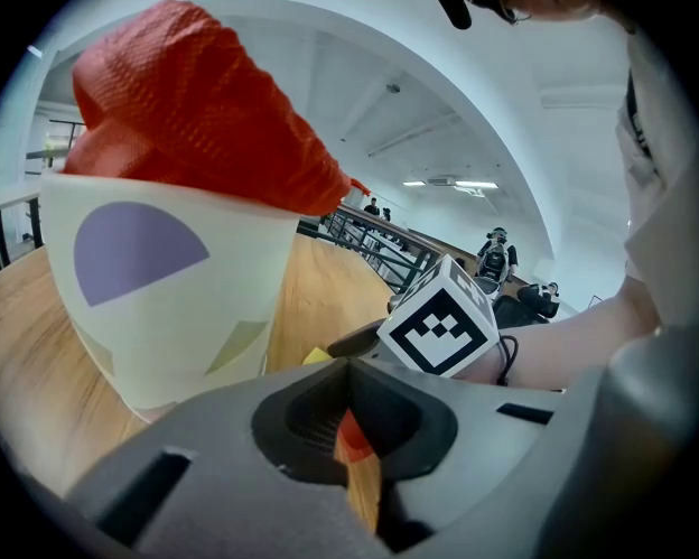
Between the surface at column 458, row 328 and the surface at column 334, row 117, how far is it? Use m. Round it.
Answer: 6.2
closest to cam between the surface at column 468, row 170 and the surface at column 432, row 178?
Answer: surface at column 468, row 170
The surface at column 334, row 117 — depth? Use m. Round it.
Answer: 3.8
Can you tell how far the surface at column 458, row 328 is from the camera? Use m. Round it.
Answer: 0.1
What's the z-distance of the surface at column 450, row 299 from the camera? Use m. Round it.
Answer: 0.1
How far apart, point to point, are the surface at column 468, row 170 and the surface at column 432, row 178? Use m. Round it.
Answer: 1.4
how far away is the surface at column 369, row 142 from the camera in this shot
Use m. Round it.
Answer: 4.7
